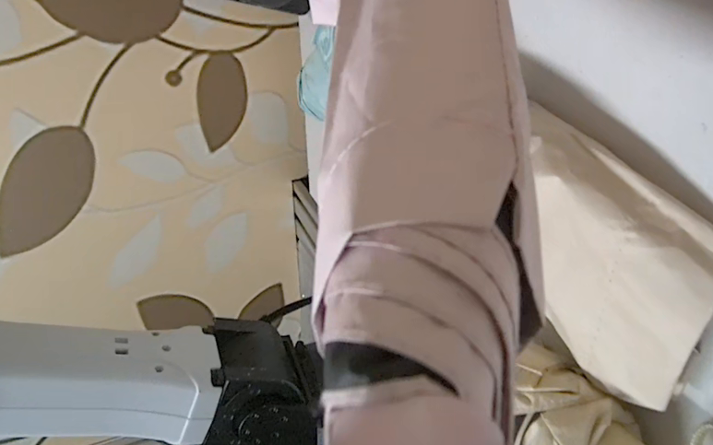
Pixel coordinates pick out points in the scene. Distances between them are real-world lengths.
(1) Can you estimate how far the point at (288, 290) is from the point at (29, 87)? Reply in plain English.
Solution: The Euclidean distance from the point at (29, 87) to the point at (288, 290) measures 39.7 centimetres.
(2) Looking at this photo, what's the depth of the point at (29, 307)? Reply in plain English.
Solution: Along the camera's viewing axis, the point at (29, 307) is 77.5 centimetres out.
(3) Who's closer to the camera, the point at (29, 87) or the point at (288, 290)? Reply in plain English.
Solution: When the point at (29, 87) and the point at (288, 290) are compared by distance to the camera, the closer is the point at (29, 87).
(4) How far off is the point at (644, 45) from whoever took this picture? Reply in plain English.
Solution: In this image, the depth of the point at (644, 45) is roughly 19.9 centimetres.
